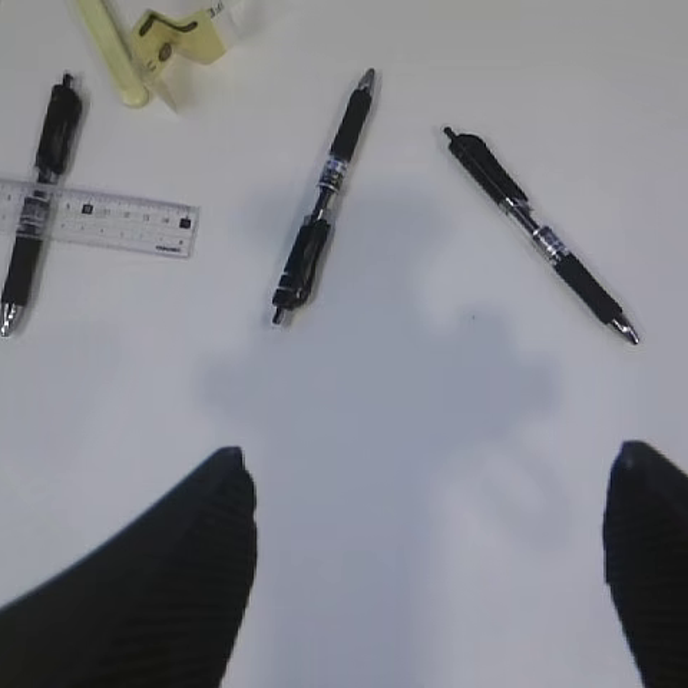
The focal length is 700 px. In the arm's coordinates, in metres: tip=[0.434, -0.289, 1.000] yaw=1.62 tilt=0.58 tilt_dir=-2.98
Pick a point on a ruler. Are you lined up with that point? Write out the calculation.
Ruler: at (89, 218)
Spot straight below the gripper: (448, 437)
Error right in the image ≈ -0.185 m
Error up in the image ≈ 0.114 m
Image right, in the arm's axes = (cos(yaw), sin(yaw)) = (cos(1.62), sin(1.62)) = (-0.049, 0.999)
Image up, in the arm's axes = (-sin(yaw), cos(yaw)) = (-0.999, -0.049)
Move = error right × image right + error up × image up = -0.185 × (-0.049, 0.999) + 0.114 × (-0.999, -0.049) = (-0.105, -0.190) m
Target = tip + move = (0.434, -0.289) + (-0.105, -0.190) = (0.329, -0.479) m
Distance to move = √((-0.105)² + (-0.190)²) = 0.217 m
Lined up (within 0.02 m)? 0.217 ≥ 0.02, so no
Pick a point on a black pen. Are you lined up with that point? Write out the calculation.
Black pen: at (467, 146)
Spot straight below the gripper: (448, 437)
Error right in the image ≈ 0.011 m
Error up in the image ≈ 0.148 m
Image right, in the arm's axes = (cos(yaw), sin(yaw)) = (cos(1.62), sin(1.62)) = (-0.049, 0.999)
Image up, in the arm's axes = (-sin(yaw), cos(yaw)) = (-0.999, -0.049)
Move = error right × image right + error up × image up = 0.011 × (-0.049, 0.999) + 0.148 × (-0.999, -0.049) = (-0.148, 0.004) m
Target = tip + move = (0.434, -0.289) + (-0.148, 0.004) = (0.286, -0.285) m
Distance to move = √((-0.148)² + 0.004²) = 0.148 m
Lined up (within 0.02 m)? 0.148 ≥ 0.02, so no
